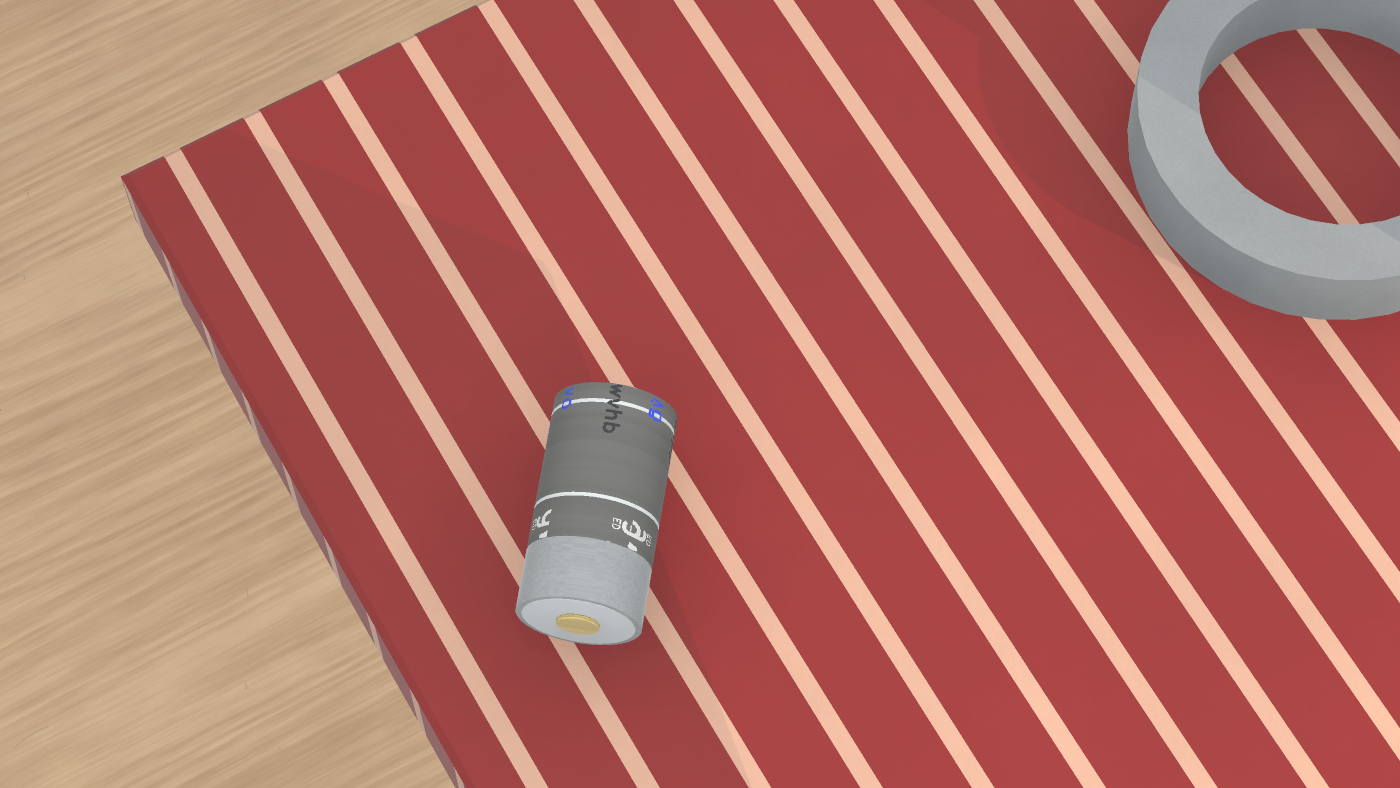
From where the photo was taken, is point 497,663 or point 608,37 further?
point 608,37

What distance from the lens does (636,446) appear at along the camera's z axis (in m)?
0.865

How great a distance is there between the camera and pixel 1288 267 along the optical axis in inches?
35.15

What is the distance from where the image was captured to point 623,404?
86.7 centimetres

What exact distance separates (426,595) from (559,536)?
0.158ft

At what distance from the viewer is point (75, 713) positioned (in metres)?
1.612

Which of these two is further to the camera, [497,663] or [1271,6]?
[1271,6]

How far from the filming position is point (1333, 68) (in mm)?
946

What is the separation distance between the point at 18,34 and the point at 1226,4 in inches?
38.97

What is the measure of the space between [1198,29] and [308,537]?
0.816 metres

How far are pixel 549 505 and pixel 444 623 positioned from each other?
0.046m

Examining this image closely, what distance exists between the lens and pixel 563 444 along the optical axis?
2.843 ft

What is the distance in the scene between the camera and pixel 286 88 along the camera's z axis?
1.758 metres

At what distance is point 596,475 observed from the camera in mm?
859

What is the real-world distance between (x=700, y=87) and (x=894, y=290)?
0.084 meters

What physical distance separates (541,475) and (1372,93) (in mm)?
264

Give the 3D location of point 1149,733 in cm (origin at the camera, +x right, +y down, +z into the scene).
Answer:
(11.6, 8.8, 86.3)

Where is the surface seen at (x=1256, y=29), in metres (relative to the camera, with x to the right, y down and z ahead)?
(0.157, -0.103, 0.944)

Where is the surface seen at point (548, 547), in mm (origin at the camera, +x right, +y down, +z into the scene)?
(-39, 39, 854)

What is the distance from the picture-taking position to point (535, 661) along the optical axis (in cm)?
87.2
